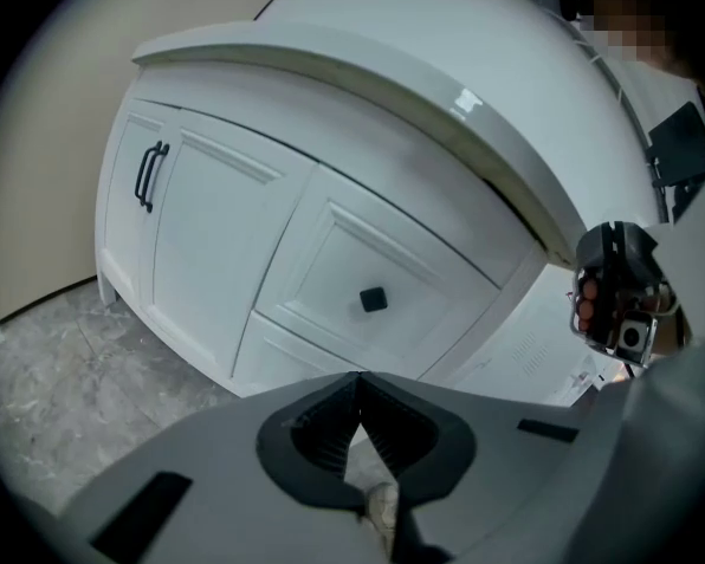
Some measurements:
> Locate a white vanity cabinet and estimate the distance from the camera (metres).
(x=217, y=258), 0.248 metres
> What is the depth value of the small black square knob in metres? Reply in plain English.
Somewhere near 0.224 metres.
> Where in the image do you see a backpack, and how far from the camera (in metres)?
I don't see the backpack anywhere in the frame.
